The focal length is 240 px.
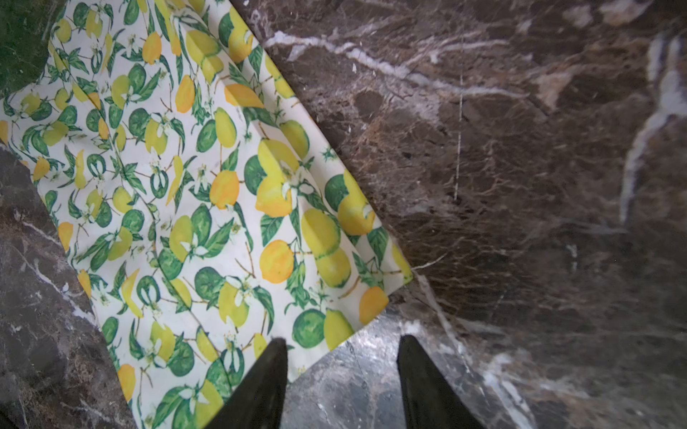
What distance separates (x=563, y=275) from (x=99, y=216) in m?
0.312

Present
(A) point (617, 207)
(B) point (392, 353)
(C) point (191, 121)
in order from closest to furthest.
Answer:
(A) point (617, 207) < (B) point (392, 353) < (C) point (191, 121)

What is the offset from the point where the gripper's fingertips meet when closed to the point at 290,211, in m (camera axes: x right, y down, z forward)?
(-0.024, -0.051, 0.021)

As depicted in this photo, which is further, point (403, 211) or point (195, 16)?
point (195, 16)

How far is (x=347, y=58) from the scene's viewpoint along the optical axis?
140 millimetres

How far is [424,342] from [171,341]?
16.2cm

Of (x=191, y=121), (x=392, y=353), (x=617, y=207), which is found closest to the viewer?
(x=617, y=207)

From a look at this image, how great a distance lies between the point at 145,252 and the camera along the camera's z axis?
6.88 inches

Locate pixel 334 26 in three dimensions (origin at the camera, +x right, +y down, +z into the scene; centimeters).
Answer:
(-0.5, -10.3, 14.3)

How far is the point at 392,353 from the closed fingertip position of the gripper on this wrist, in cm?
5.2

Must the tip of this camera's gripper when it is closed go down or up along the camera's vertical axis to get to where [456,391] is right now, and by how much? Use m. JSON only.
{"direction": "down", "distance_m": 0.034}

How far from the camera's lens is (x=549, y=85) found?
108mm

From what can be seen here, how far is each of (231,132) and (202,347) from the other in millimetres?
123

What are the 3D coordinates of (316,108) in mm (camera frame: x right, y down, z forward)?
(-17, -59, 147)

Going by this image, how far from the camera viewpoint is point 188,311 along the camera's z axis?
0.512 feet

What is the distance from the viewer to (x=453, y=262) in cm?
12.2

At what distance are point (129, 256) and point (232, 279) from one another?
0.344 feet

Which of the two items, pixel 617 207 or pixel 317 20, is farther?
pixel 317 20

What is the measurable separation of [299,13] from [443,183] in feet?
0.436

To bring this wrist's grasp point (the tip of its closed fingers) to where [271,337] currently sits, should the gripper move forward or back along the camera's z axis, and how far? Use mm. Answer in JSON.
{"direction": "forward", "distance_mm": 29}

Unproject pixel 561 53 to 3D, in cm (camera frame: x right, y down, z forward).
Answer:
(9.7, -6.6, 10.7)

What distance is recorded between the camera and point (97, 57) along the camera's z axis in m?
0.200

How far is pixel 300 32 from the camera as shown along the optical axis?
15.0 centimetres

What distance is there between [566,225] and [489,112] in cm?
5.9

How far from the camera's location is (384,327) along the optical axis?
134 millimetres

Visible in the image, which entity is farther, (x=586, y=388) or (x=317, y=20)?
(x=317, y=20)

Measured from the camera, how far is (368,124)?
0.136m
